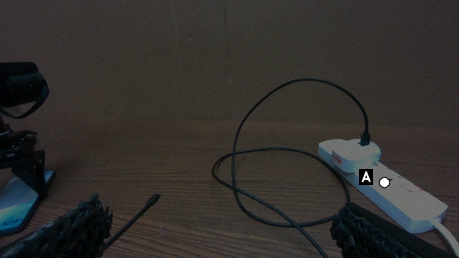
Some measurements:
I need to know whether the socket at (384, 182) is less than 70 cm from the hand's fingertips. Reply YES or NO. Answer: YES
